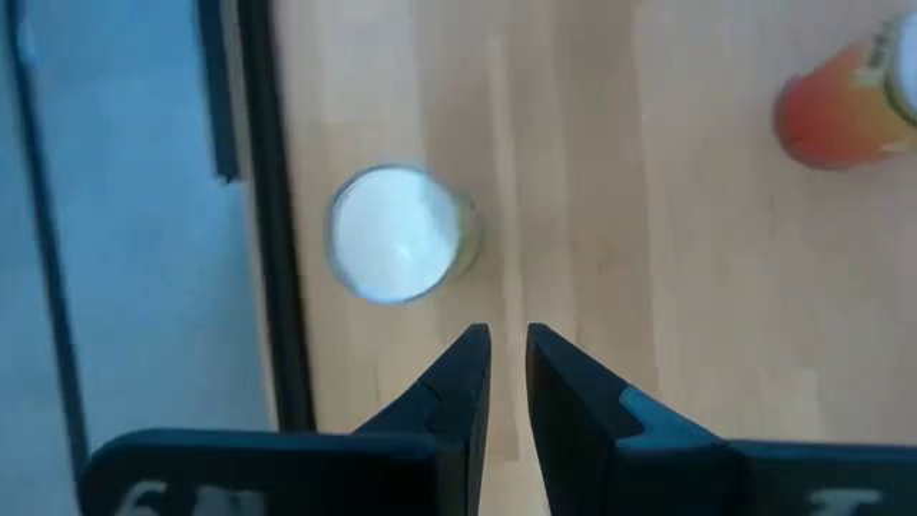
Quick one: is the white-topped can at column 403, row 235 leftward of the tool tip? yes
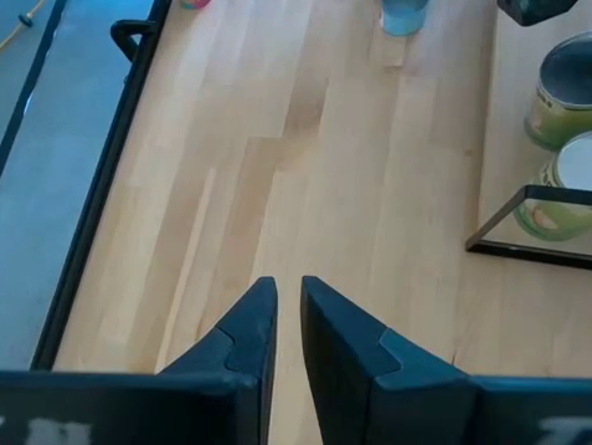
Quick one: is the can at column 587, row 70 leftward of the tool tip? no
